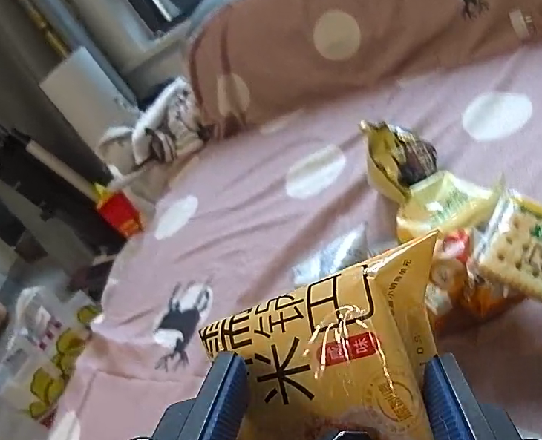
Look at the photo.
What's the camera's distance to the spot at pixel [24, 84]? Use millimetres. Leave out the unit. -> 1289
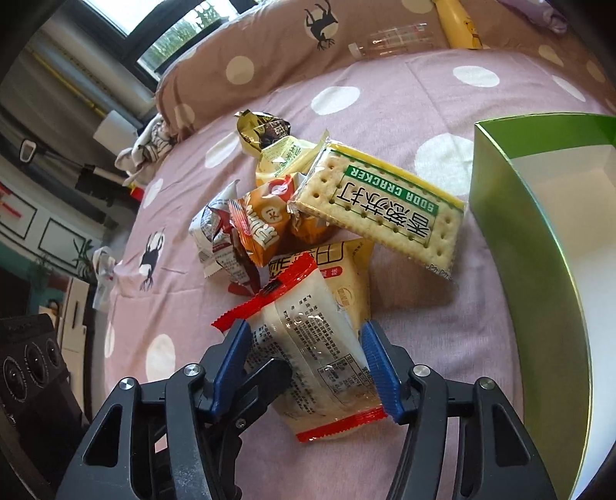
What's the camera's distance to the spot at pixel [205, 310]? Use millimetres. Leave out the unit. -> 216
